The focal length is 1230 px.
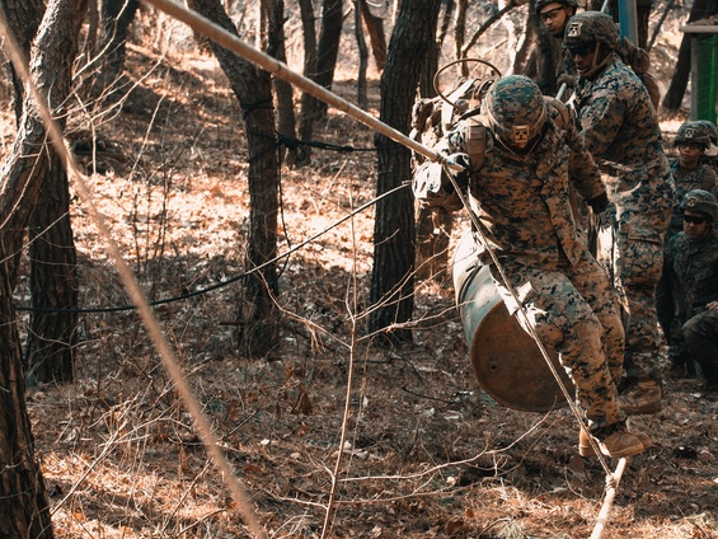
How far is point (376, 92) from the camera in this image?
23.6m

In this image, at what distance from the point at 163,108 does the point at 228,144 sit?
5.65 feet

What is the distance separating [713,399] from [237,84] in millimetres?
4345

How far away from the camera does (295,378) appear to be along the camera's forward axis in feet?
29.8

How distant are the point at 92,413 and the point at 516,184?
317cm

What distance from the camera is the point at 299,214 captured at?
49.0ft

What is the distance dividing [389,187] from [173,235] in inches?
181

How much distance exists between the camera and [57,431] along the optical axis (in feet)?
24.9

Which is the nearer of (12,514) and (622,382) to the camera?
(12,514)

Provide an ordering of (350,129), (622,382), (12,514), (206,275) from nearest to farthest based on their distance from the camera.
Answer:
(12,514) < (622,382) < (206,275) < (350,129)

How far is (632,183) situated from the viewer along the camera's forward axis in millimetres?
7680

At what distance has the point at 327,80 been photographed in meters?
20.0

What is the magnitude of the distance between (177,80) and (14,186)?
16.0 meters

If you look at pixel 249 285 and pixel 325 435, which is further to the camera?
pixel 249 285

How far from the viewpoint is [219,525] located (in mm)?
6218

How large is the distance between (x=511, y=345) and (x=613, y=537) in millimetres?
1140

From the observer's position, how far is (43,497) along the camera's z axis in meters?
4.66

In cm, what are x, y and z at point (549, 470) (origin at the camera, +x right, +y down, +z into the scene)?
(114, 121, 736)

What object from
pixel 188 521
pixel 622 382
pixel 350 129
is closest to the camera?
pixel 188 521

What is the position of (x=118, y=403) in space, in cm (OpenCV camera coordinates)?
(-128, 72, 676)

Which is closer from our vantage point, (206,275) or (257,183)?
(257,183)

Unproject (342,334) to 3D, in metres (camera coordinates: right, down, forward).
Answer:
(-0.14, 0.56, 10.54)

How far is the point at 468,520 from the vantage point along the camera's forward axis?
666cm
